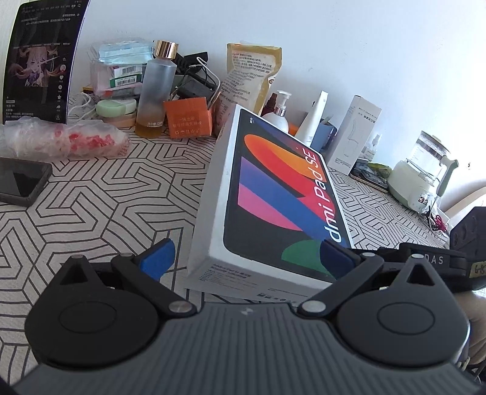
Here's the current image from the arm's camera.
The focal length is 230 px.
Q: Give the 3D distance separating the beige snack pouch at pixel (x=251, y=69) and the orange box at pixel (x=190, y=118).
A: 16.2 cm
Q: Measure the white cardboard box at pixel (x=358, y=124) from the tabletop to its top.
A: 19.7 cm
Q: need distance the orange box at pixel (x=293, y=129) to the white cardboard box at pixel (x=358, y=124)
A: 17.7 cm
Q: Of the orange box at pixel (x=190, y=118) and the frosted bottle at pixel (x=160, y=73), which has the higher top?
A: the frosted bottle
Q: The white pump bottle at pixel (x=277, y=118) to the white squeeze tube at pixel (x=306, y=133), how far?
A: 7.8 cm
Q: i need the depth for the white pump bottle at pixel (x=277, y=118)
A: 51.0 cm
